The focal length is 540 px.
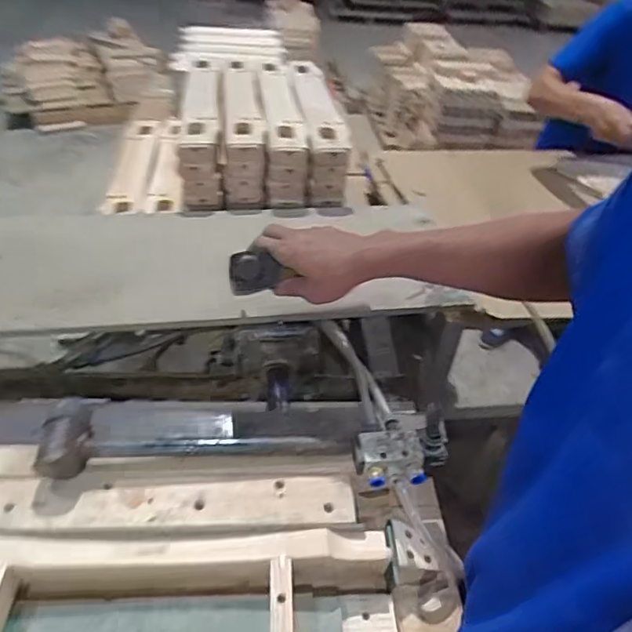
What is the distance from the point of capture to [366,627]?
54.0 centimetres

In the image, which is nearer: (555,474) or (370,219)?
(555,474)

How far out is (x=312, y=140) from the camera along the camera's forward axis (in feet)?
2.990

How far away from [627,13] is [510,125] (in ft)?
3.360

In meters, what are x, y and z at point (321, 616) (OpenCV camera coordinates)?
(0.006, 0.299, 0.534)

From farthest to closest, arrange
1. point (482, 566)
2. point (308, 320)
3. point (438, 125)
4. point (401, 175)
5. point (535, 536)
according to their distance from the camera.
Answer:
point (438, 125) > point (401, 175) > point (308, 320) > point (482, 566) > point (535, 536)

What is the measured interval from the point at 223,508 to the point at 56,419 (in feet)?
0.669

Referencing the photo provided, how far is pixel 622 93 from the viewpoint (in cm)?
131.6

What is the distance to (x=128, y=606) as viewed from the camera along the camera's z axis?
53.2 centimetres

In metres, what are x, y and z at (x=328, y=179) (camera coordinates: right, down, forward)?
(0.021, -0.236, 0.926)

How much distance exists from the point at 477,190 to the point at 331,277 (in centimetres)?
97.8

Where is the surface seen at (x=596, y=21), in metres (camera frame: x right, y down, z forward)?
(0.653, -0.686, 1.250)

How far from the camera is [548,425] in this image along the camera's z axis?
342 millimetres

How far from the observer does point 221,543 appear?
0.542 meters

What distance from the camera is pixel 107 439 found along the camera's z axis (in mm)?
586

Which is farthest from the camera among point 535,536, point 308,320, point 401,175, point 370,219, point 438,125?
point 438,125

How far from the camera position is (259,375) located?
0.769 metres

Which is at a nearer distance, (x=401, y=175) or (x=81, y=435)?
(x=81, y=435)

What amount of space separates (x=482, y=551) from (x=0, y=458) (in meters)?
0.507

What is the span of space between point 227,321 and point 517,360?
154.2 centimetres

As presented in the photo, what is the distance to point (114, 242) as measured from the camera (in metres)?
0.794

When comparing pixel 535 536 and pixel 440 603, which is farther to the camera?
pixel 440 603

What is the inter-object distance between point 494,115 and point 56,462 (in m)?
2.235
